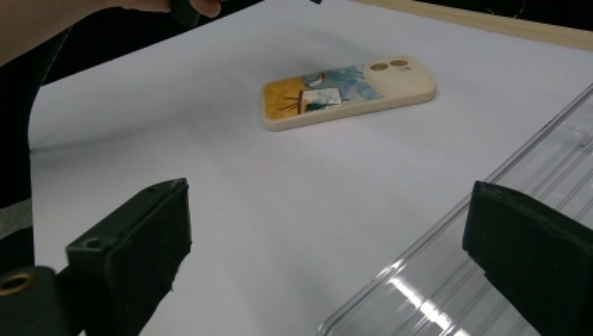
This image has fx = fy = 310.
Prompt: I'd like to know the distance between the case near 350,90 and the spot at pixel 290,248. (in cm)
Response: Straight line: 16.5 cm.

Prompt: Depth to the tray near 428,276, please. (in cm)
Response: Around 17.0 cm.

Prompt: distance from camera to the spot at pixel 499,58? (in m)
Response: Around 0.298 m.

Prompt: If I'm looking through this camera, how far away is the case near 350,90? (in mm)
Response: 289 mm or so.

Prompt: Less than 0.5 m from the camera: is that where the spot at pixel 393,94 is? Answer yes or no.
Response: Yes.

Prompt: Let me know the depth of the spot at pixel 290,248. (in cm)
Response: It's 19.9 cm away.

